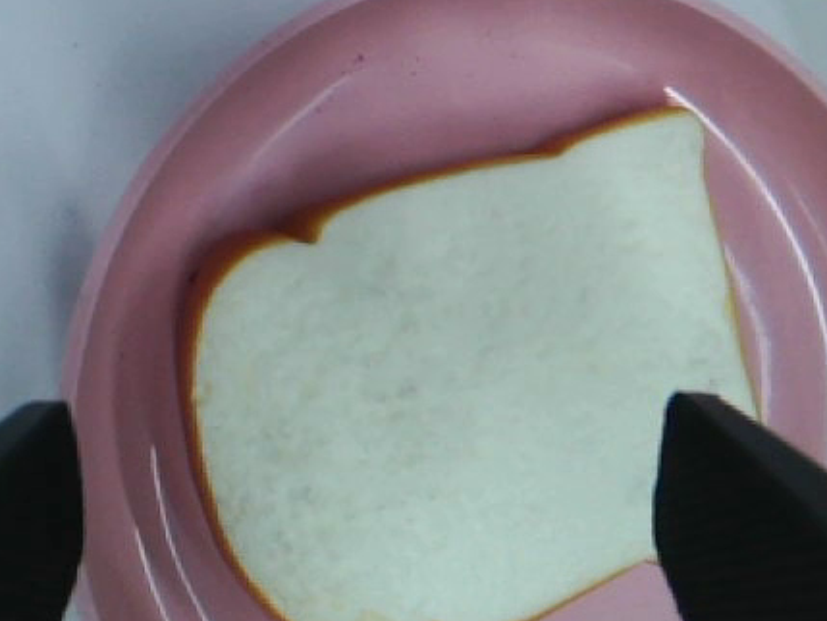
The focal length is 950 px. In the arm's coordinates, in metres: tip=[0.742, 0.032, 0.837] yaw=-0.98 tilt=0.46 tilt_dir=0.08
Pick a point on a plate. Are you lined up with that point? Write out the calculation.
Plate: pixel (440, 64)
Where the gripper would land: (266, 378)
Offset right in the picture ≈ 0.043 m
Offset up in the picture ≈ 0.072 m
Picture right, in the arm's axes = (cos(yaw), sin(yaw)) = (cos(-0.98), sin(-0.98)) = (0.557, -0.830)
Picture up, in the arm's axes = (-sin(yaw), cos(yaw)) = (0.830, 0.557)
Move = offset right · picture right + offset up · picture up = 0.043 · (0.557, -0.830) + 0.072 · (0.830, 0.557) = (0.084, 0.004) m
Target = tip + move = (0.742, 0.032) + (0.084, 0.004) = (0.826, 0.036) m
Length of the move = √(0.084² + 0.004²) = 0.084 m
Lined up (within 0.02 m)? 0.084 ≥ 0.02, so no
